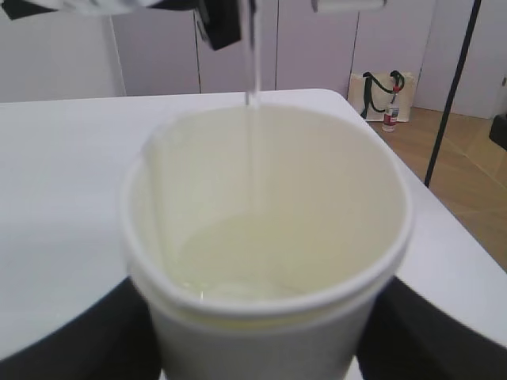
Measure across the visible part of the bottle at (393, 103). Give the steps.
True size: about 26.7 cm
Edges: (387, 132), (398, 86)
Size in the image = sqrt((398 - 387)^2 + (132 - 86)^2) = 47 px
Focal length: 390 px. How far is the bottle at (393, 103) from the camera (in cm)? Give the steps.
Distance = focal length * true size / size in the image = 390 * 26.7 / 47 = 221.6 cm
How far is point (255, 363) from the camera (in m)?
0.074
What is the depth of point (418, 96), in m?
2.313
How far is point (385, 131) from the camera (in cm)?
211.9
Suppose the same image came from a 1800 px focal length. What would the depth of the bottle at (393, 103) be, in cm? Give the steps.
Distance = focal length * true size / size in the image = 1800 * 26.7 / 47 = 1022.6 cm
